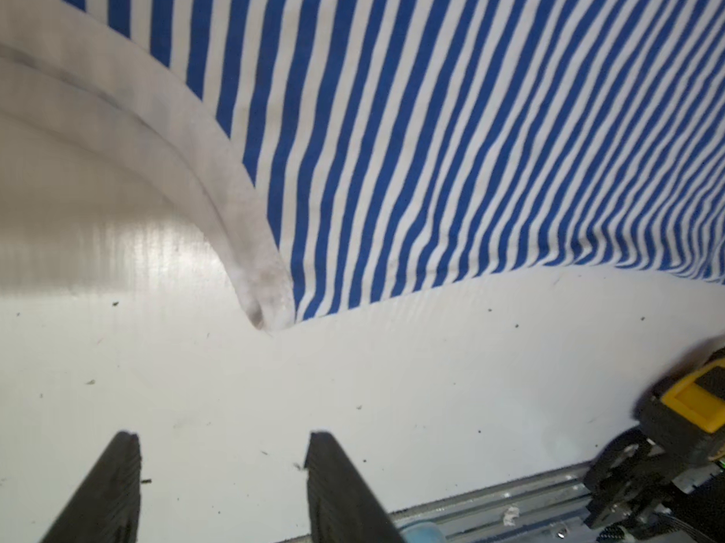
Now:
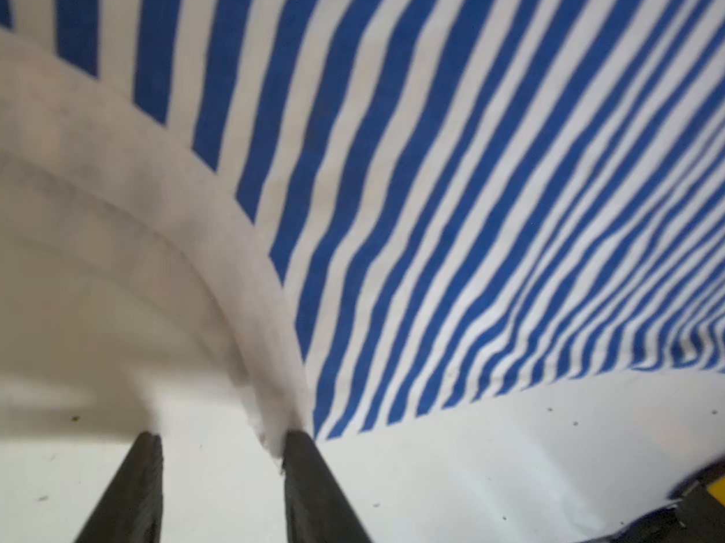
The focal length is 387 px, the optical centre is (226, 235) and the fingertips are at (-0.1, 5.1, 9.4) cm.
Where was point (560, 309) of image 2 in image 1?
[468, 208]
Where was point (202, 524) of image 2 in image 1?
[215, 416]
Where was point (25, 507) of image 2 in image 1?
[76, 392]
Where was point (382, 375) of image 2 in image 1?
[337, 262]
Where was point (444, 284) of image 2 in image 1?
[371, 185]
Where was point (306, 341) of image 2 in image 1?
[277, 231]
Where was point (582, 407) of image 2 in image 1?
[518, 308]
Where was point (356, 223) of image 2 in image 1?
[298, 136]
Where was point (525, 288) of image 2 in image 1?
[434, 189]
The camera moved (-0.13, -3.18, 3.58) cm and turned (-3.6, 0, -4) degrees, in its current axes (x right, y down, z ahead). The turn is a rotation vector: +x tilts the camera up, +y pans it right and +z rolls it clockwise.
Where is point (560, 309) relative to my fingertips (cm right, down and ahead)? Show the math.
In image 1: (468, 208)
Lens distortion: small
Corrected for the turn = (468, 208) rotated by (3.6, 0, 4) degrees = (471, 201)
Parallax in y = 201 − 309 = -108 px
Pixels from centre = 201 − 235 = -34 px
Depth = (focal length × move down − pixels from centre × move ahead) / parallax = (387 × (-3.18) − (-34) × 3.58) / (-108) = (-1230.66 − (-121.72)) / (-108) = -1108.94 / (-108) = 10.3 cm
Right of the camera ≈ 8.9 cm
Down from the camera ≈ 1.8 cm
Offset = (right, down, depth) − fingertips = (8.9, 1.8, 10.3) − (-0.1, 5.1, 9.4) = (9.0, -3.3, 0.9) cm
If I closed now, would that point be between the fingertips? no
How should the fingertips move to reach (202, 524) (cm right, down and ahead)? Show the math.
In image 1: (215, 416)
Lens distortion: small
Corrected for the turn = (215, 416) rotated by (3.6, 0, 4) degrees = (204, 386)
Parallax in y = 386 − 524 = -138 px
Pixels from centre = 386 − 235 = 151 px
Depth = (focal length × move down − pixels from centre × move ahead) / parallax = (387 × (-3.18) − 151 × 3.58) / (-138) = (-1230.66 − 540.58) / (-138) = -1771.24 / (-138) = 12.8 cm
Right of the camera ≈ -0.8 cm
Down from the camera ≈ 8.9 cm
Offset = (right, down, depth) − fingertips = (-0.8, 8.9, 12.8) − (-0.1, 5.1, 9.4) = (-0.7, 3.8, 3.4) cm
If I closed now, would that point be between the fingertips? no
